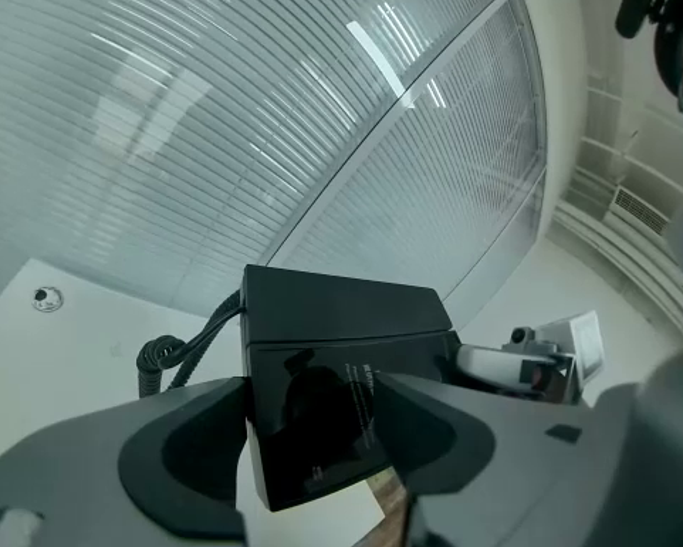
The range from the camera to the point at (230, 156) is 34.8 cm.
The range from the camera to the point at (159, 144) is 25.9 cm.
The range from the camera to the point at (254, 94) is 30.3 cm.
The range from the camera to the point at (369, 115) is 44.2 cm.
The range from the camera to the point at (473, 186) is 77.8 cm.
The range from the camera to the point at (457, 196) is 76.1 cm.
